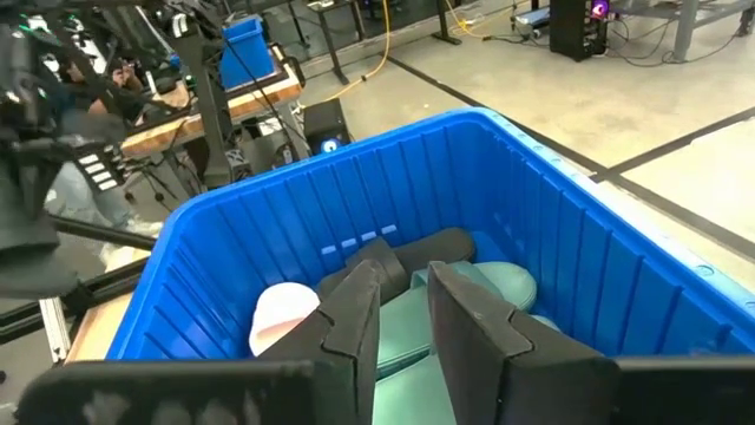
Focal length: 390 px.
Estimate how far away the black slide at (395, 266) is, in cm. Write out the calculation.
Physical span ≈ 7.7 cm
Edge pixels: (381, 237), (406, 288)
Span in pixels = √((406 - 381)² + (288 - 237)²) = 57 px
Depth = focal length × physical span / span in pixels = 390 × 7.7 / 57 = 52.7 cm
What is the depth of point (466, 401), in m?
0.08
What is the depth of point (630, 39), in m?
3.13
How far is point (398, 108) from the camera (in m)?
3.37
